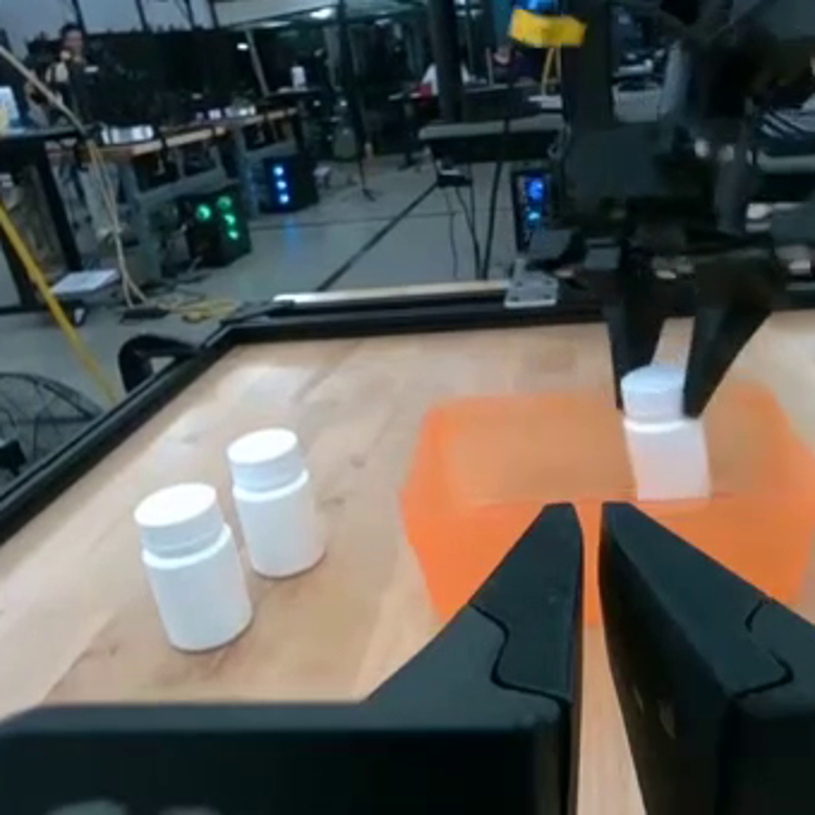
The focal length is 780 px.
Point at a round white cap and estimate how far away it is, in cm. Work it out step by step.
Pixel: (267, 459)
Endpoints: (233, 469), (298, 451)
Size in the image = √((298 − 233)² + (469 − 451)²) = 67 px
Physical size ≈ 3.3 cm
Distance from the camera = focal length × physical size / size in the image = 780 × 3.3 / 67 = 38.4 cm
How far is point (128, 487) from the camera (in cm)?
52.4
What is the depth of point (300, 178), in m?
4.79
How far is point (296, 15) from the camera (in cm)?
454.3
